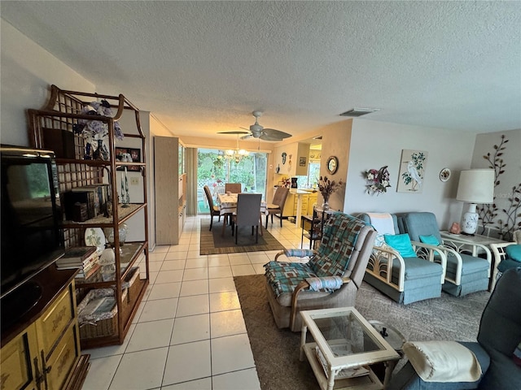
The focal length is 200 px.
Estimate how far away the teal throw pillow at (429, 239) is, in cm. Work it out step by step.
Opposite edges: (419, 238), (440, 242)
Actual span ≈ 30.7 cm
Apparent span = √((440 - 419)² + (242 - 238)²) = 21 px
Distance from the camera = focal length × actual span / apparent span = 200 × 30.7 / 21 = 292.4 cm
